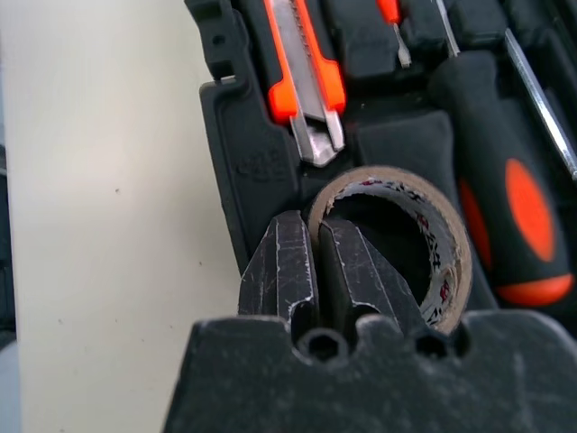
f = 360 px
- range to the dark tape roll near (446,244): 11 cm.
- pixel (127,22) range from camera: 17 cm.
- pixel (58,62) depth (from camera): 16 cm.
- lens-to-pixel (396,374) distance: 5 cm.
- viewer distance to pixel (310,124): 13 cm.
